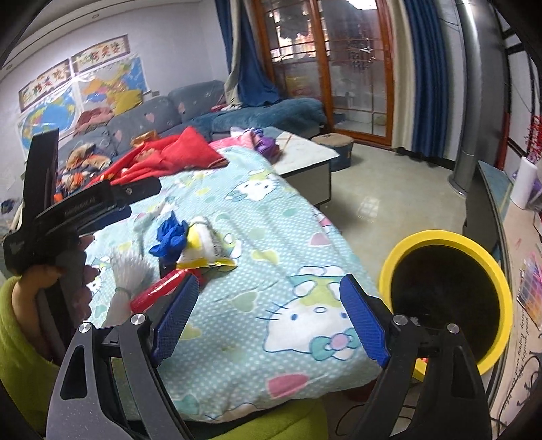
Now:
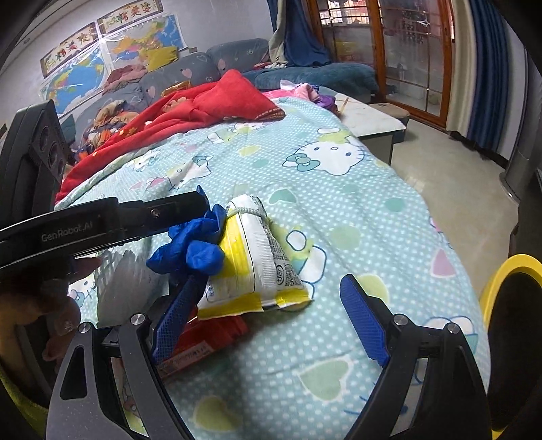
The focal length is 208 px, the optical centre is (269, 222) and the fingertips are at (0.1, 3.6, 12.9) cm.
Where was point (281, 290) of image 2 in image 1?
[218, 258]
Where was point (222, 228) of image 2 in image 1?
[187, 231]
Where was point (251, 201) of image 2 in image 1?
[203, 218]
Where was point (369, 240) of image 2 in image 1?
[269, 233]
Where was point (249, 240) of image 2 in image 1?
[200, 234]
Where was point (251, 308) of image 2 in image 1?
[202, 265]
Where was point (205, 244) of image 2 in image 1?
[178, 237]
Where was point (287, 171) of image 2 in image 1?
[226, 202]
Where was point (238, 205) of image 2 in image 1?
[195, 220]
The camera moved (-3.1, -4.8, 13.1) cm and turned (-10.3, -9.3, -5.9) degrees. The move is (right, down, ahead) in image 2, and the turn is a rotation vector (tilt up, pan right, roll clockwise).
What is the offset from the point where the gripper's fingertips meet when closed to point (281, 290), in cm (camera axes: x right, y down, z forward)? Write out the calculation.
Same point in image 1: (218, 258)
Lens distortion: small
Corrected for the turn = (218, 258) rotated by (10.3, 9.3, 5.9) degrees = (252, 216)
Parallax in y = 216 - 290 = -74 px
Pixels from centre = 216 - 222 = -6 px
Depth = (focal length × move down - pixels from centre × move ahead) / parallax = (208 × (-4.8) - (-6) × 13.1) / (-74) = (-998.4 - (-78.6)) / (-74) = -919.8 / (-74) = 12.4 cm
Right of the camera ≈ 0.8 cm
Down from the camera ≈ 4.2 cm
From the fingertips = (right, down, depth) - fingertips = (0.8, 4.2, 12.4) - (0.1, 3.6, 12.9) = (0.7, 0.6, -0.5) cm
Between the fingers? yes
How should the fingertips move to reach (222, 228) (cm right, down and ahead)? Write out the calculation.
Same point in image 1: (187, 231)
Lens distortion: small
Corrected for the turn = (187, 231) rotated by (10.3, 9.3, 5.9) degrees = (225, 187)
Parallax in y = 187 - 228 = -41 px
Pixels from centre = 187 - 222 = -35 px
Depth = (focal length × move down - pixels from centre × move ahead) / parallax = (208 × (-4.8) - (-35) × 13.1) / (-41) = (-998.4 - (-458.5)) / (-41) = -539.9 / (-41) = 13.2 cm
Right of the camera = (x - centre x) × depth / focal length = (222 - 269) × 13.2 / 208 = -3.0 cm
Down from the camera = (y - centre y) × depth / focal length = (228 - 222) × 13.2 / 208 = 0.4 cm
From the fingertips = (right, down, depth) - fingertips = (-3.0, 0.4, 13.2) - (0.1, 3.6, 12.9) = (-3.1, -3.2, 0.3) cm
Between the fingers? no
